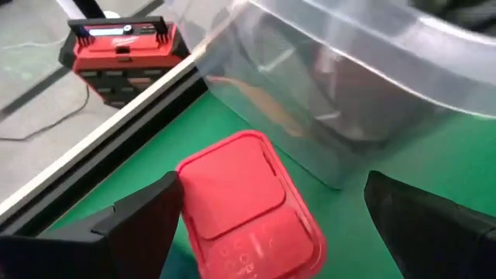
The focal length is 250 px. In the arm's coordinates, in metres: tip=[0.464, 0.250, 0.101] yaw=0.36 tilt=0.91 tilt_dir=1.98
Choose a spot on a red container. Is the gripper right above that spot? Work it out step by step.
Red container: at (252, 205)
Spot straight below the gripper: (273, 185)
Error right in the picture ≈ -0.010 m
Error up in the picture ≈ -0.009 m
Picture right, in the arm's axes = (cos(yaw), sin(yaw)) = (cos(0.36), sin(0.36)) = (0.936, 0.352)
Picture up, in the arm's axes = (-sin(yaw), cos(yaw)) = (-0.352, 0.936)
Move = error right × picture right + error up × picture up = -0.010 × (0.936, 0.352) + (-0.009) × (-0.352, 0.936) = (-0.006, -0.012) m
Goal = tip + move = (0.464, 0.250) + (-0.006, -0.012) = (0.458, 0.238) m
Distance to move = √((-0.006)² + (-0.012)²) = 0.013 m
Lined up (within 0.02 m)? 0.013 < 0.02, so yes
